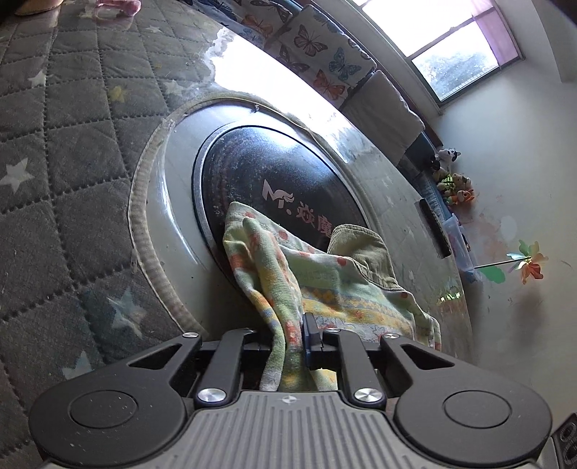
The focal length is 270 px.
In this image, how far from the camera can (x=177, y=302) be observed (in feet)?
0.45

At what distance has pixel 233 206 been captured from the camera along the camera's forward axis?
189 millimetres

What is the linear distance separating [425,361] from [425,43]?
3.00 metres

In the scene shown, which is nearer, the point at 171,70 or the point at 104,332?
the point at 104,332

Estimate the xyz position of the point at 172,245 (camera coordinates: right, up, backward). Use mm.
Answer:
(-71, 5, -151)

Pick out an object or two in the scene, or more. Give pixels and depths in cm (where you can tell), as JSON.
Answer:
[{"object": "grey table", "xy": [173, 188], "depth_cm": 16.8}, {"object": "grey quilted star mat", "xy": [54, 162]}, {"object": "window", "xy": [450, 47]}]

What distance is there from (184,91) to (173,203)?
0.430 ft

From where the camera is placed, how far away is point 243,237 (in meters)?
0.17

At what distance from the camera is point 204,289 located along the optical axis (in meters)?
0.16

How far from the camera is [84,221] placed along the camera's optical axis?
11.3 cm

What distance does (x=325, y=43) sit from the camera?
4.062 ft

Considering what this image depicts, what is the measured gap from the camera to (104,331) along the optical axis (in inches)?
4.04

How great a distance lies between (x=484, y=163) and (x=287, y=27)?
6.055ft

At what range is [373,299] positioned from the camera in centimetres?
21.9

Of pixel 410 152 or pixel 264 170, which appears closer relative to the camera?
pixel 264 170

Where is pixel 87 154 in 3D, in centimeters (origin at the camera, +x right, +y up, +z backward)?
(-12.8, 6.3, -12.5)

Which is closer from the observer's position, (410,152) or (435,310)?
(435,310)

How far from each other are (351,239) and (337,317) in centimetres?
10.2
